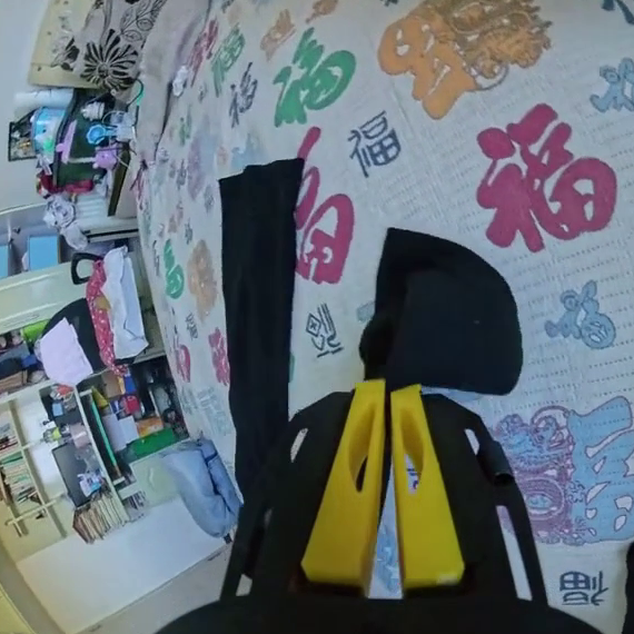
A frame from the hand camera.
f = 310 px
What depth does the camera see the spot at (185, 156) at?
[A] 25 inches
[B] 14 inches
A

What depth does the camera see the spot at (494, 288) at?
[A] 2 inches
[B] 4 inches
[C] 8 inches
C

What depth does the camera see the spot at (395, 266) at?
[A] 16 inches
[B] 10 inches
B

